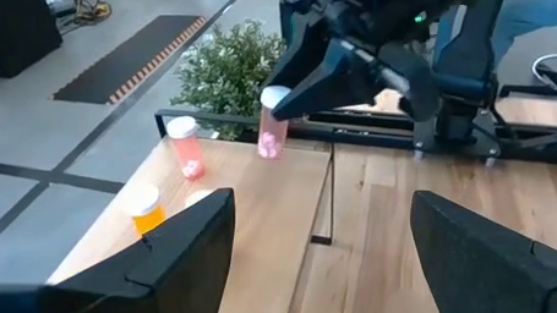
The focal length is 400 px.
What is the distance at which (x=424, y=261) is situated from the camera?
0.099 m

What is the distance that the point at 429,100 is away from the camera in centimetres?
30.9

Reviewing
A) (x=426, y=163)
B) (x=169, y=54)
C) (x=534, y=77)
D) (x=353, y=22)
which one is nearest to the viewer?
(x=353, y=22)

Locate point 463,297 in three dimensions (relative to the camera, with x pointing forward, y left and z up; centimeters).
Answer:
(8.2, -3.9, -2.9)

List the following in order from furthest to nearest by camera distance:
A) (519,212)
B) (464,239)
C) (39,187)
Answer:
(39,187)
(519,212)
(464,239)

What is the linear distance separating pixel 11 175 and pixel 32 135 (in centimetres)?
33.3

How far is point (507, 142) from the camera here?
594 mm

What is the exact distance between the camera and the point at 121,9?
381.5 cm

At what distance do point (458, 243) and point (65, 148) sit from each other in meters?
2.401

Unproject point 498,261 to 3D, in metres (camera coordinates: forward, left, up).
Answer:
(0.069, -0.039, -0.019)

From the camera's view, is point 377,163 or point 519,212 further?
point 377,163

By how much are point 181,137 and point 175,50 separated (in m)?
2.860

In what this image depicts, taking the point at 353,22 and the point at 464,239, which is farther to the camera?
the point at 353,22

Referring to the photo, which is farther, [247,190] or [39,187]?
[39,187]

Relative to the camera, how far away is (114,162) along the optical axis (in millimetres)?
2040

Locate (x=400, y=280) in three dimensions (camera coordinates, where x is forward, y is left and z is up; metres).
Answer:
(0.465, -0.144, -0.146)

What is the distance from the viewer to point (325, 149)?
65.9 cm

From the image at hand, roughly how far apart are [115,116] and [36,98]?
2.206 ft

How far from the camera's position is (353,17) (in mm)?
322

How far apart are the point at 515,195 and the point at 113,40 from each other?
3.351 metres

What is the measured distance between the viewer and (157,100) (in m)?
2.475

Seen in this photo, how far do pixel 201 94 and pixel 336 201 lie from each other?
0.785 feet

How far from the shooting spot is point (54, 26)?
10.347 ft
